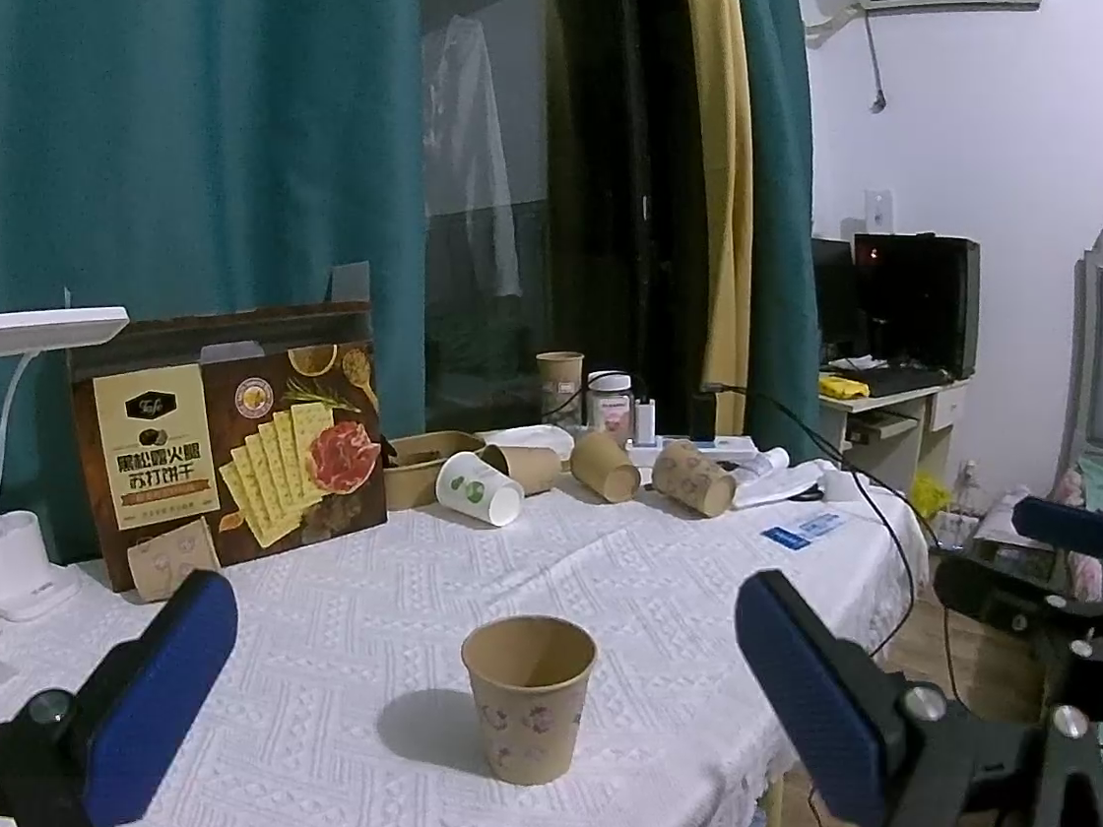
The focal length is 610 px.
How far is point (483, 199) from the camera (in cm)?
163.9
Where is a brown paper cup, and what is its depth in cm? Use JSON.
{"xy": [602, 465], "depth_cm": 72.1}
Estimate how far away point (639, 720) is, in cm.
35.0
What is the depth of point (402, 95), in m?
0.674
